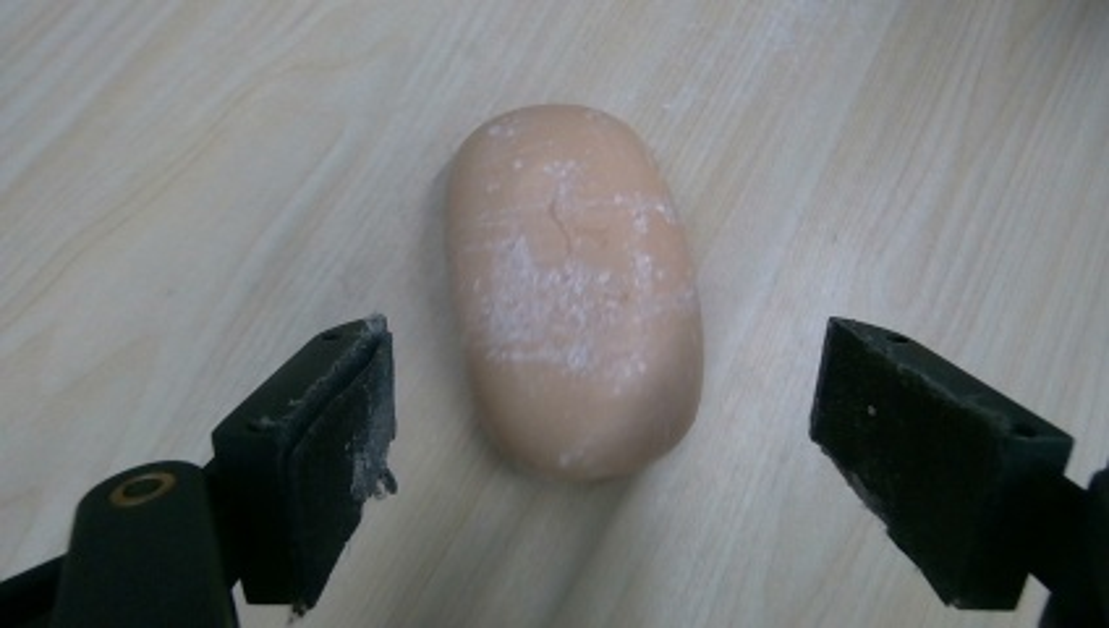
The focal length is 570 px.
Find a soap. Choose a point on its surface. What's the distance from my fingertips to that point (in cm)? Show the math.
Where the fingertips would meet: at (603, 352), depth ~ 11.4 cm
Soap: at (571, 286), depth ~ 12.7 cm
Ahead = object depth - fingertip depth = 12.7 - 11.4 = 1.3 cm
Right of the fingertips ~ -0.6 cm
Down from the fingertips ~ -1.4 cm
Total distance = sqrt(ahead**2 + right**2 + down**2) = sqrt(1.3**2 + (-0.6)**2 + (-1.4)**2) = 2.0 cm
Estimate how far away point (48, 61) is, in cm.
15.4
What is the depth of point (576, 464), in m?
0.124
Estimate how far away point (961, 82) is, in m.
0.180
